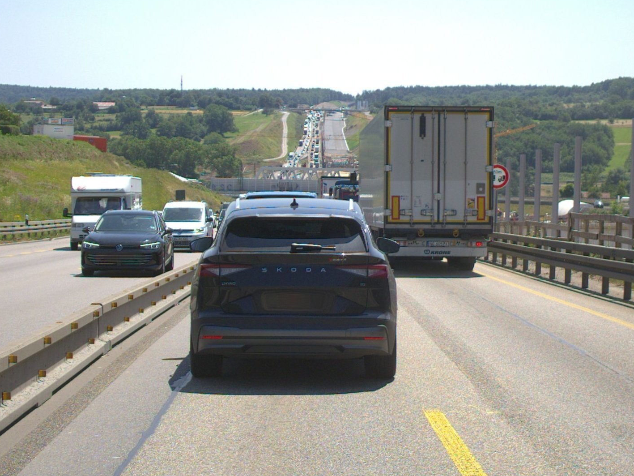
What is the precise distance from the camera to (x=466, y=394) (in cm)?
1277

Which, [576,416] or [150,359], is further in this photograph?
[150,359]

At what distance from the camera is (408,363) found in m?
15.2

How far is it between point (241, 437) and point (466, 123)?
26386mm

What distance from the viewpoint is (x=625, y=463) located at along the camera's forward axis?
9.43 metres

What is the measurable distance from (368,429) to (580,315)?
12.1m

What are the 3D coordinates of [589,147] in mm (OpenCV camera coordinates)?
(10117, -3326, 56749)

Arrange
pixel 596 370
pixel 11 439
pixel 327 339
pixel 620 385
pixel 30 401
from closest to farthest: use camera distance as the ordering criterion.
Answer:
pixel 11 439, pixel 30 401, pixel 327 339, pixel 620 385, pixel 596 370

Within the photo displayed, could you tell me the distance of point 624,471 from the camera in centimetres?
905

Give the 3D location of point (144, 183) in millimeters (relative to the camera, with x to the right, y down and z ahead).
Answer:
(-6581, -2043, 58427)

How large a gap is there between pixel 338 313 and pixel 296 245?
0.66 metres

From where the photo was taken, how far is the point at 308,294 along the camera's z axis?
41.1 feet

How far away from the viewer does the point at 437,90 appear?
36032mm

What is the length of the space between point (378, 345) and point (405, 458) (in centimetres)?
317

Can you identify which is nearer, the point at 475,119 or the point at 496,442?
the point at 496,442

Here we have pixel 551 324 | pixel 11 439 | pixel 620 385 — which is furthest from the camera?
pixel 551 324

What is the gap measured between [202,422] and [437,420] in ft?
5.67

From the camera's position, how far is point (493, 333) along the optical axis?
1882 centimetres

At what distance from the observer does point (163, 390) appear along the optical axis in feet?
41.9

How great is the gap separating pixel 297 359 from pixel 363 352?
0.56m

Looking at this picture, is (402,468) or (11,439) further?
(11,439)

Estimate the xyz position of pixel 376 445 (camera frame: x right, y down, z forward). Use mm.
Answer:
(386, 1333, 9906)

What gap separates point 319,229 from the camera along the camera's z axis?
500 inches
